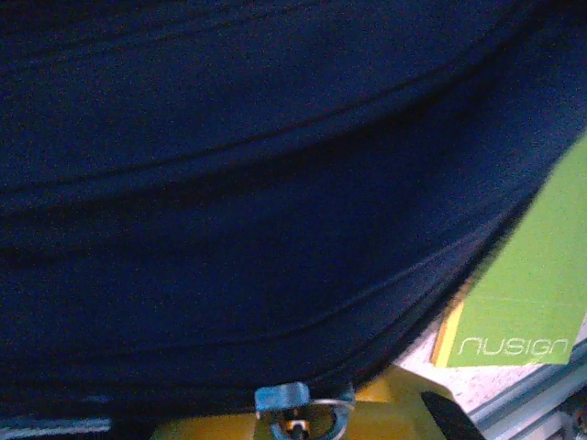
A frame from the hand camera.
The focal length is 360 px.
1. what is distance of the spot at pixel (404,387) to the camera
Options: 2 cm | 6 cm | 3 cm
6 cm
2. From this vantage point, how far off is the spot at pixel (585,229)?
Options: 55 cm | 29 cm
29 cm
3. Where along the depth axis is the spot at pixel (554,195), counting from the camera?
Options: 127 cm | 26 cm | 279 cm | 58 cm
26 cm
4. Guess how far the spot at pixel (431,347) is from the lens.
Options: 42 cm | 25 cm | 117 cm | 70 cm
25 cm
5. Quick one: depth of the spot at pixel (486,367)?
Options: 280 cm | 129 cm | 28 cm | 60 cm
28 cm
